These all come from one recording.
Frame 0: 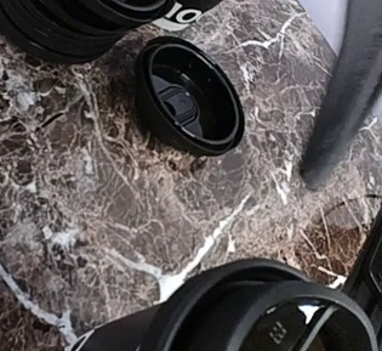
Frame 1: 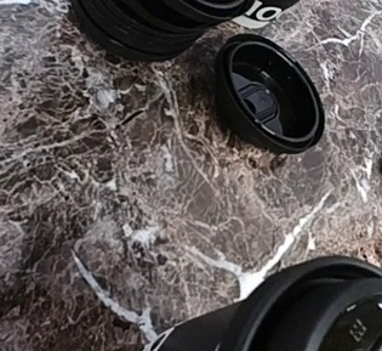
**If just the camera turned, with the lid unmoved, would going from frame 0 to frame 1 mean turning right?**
No.

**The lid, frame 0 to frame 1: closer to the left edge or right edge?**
Right edge.

